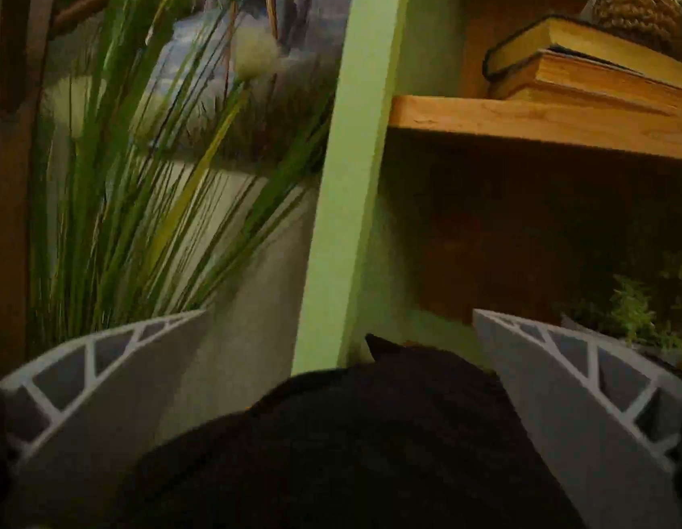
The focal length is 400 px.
Between the surface at (363, 360) and the surface at (606, 218), how far is it? In millimetres, please.
Around 313 millimeters, point to point.
Compute the depth of the surface at (407, 287) in camera coordinates. In millimetres, please.
Close to 546 millimeters.
Tell me which of the surface at (678, 155) and the surface at (122, 444) is more distant from the lens.
The surface at (678, 155) is further away.
